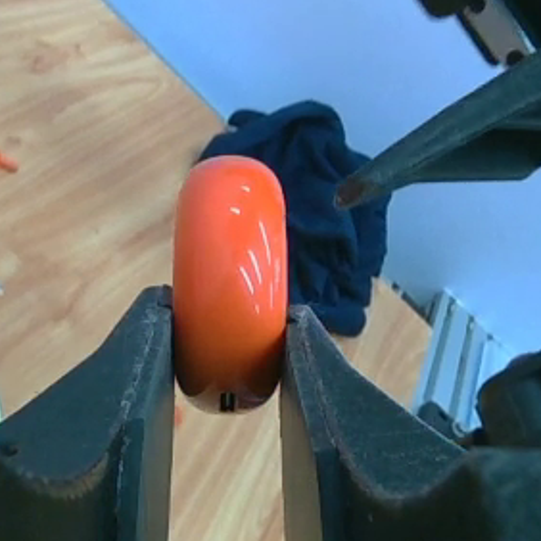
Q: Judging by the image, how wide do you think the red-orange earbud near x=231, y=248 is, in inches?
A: 0.7 inches
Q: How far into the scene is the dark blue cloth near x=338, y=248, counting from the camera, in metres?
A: 0.623 metres
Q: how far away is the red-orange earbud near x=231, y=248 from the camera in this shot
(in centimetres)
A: 12.3 centimetres
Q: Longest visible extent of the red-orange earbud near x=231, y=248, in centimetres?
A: 4.5 centimetres
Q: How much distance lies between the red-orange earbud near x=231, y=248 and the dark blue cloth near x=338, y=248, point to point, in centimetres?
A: 50.7 centimetres
